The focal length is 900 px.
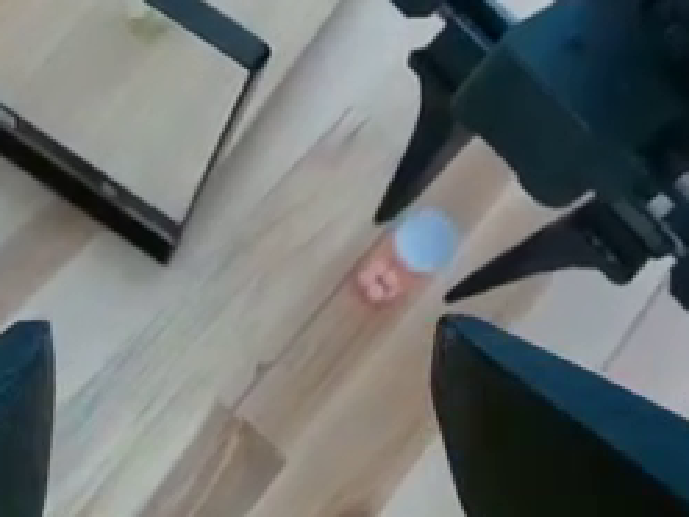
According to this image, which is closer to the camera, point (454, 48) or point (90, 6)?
point (454, 48)

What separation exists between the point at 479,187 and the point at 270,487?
0.617 ft

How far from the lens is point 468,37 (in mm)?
328

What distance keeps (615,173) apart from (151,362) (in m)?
0.215

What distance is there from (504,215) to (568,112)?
217mm

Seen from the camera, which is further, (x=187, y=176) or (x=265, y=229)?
(x=265, y=229)

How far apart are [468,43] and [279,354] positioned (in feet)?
0.543

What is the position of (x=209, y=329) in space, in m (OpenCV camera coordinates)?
(-0.062, 0.032, 0.409)

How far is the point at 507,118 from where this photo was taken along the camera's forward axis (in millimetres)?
278

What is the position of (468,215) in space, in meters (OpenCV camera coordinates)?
(0.059, -0.022, 0.473)

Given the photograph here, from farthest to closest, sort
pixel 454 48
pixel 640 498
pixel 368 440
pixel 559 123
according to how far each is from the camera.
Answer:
1. pixel 368 440
2. pixel 454 48
3. pixel 559 123
4. pixel 640 498

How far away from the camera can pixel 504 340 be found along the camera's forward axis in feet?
0.340

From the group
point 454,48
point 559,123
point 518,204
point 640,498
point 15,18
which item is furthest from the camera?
point 518,204

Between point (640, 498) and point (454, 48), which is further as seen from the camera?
point (454, 48)

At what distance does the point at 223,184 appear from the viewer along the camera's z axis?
43.4 centimetres

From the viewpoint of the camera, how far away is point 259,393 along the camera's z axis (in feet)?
1.335

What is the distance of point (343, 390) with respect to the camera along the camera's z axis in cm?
42.1

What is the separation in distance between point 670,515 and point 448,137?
28.4 centimetres

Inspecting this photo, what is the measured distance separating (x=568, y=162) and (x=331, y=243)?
7.22 inches

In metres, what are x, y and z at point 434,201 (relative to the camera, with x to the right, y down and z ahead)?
(0.043, -0.029, 0.469)

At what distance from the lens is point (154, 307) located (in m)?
0.402

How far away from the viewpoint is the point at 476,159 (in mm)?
486

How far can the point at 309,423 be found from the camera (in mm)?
410
